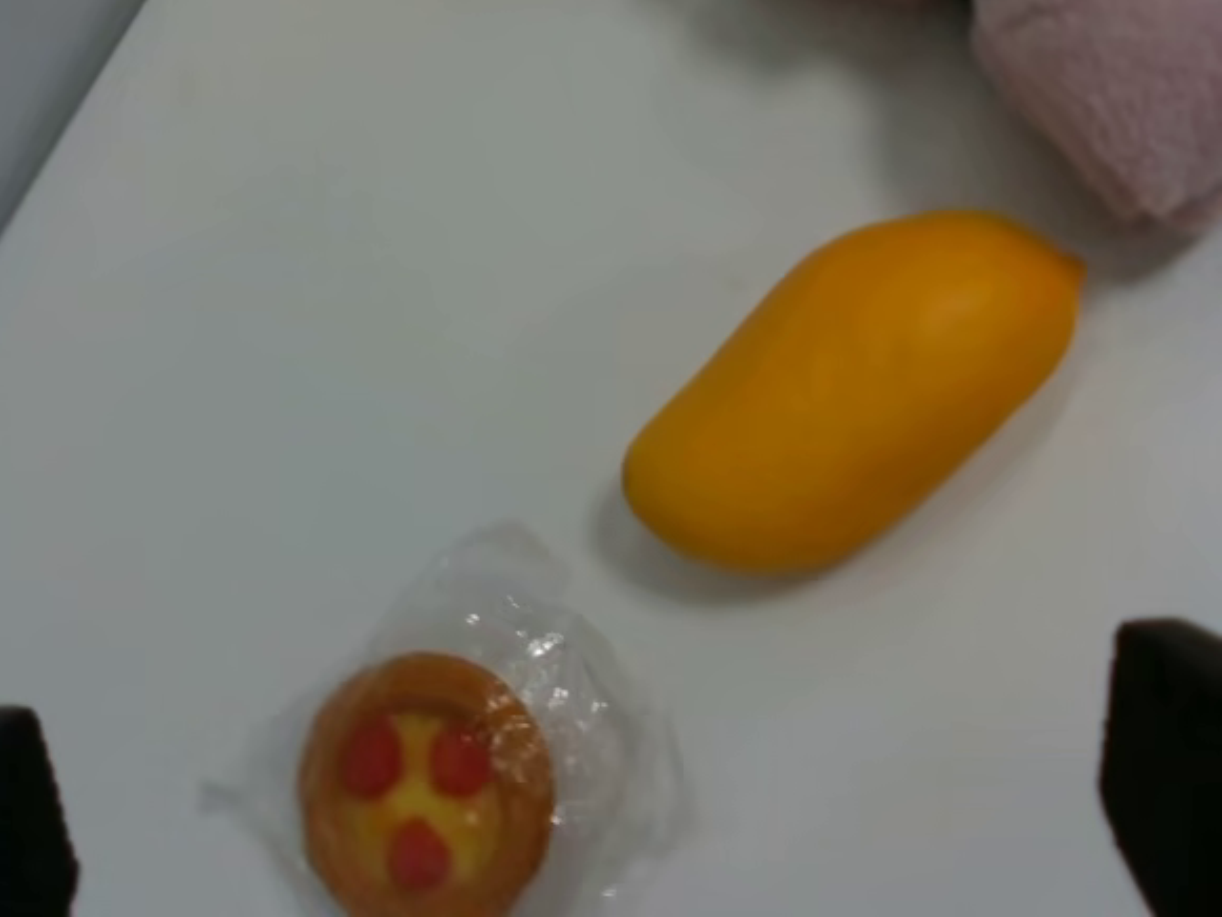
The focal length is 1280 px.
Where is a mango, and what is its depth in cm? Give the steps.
Pixel: (897, 348)
Endpoints: (688, 555), (1017, 226)
Span in pixels = sqrt((1017 - 688)**2 + (555 - 226)**2) = 465 px
True span ~ 11.3 cm
Depth = focal length * true span / span in pixels = 1280 * 11.3 / 465 = 31.1 cm
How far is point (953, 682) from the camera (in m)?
0.325
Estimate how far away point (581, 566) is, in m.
0.364
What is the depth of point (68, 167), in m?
0.469
